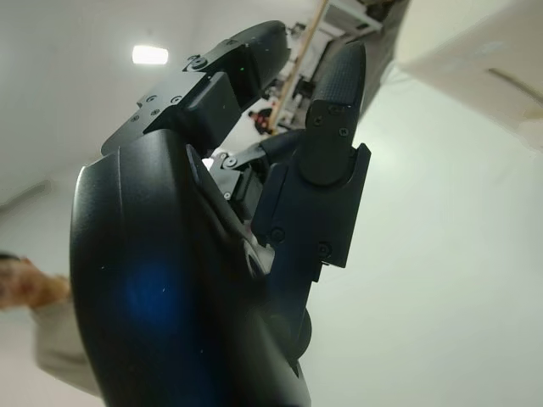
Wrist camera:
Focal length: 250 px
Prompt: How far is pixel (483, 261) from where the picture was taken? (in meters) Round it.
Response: 0.24 meters.

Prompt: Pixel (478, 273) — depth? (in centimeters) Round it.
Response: Somewhere near 24 centimeters.

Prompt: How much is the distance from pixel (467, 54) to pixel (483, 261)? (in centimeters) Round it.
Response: About 21 centimeters.

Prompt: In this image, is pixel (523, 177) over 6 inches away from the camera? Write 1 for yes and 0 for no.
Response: 1

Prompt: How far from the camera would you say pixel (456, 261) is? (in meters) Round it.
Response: I'd estimate 0.27 meters.

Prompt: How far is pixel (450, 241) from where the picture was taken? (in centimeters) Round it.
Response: 29 centimeters.

